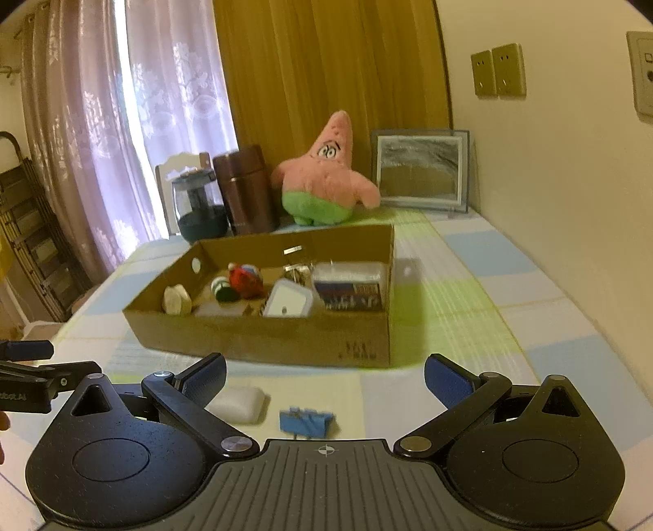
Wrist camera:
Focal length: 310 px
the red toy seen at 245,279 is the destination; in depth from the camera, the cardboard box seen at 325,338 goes farther
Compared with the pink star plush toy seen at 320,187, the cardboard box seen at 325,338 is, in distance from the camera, closer.
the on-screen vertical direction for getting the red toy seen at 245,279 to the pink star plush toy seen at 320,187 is up
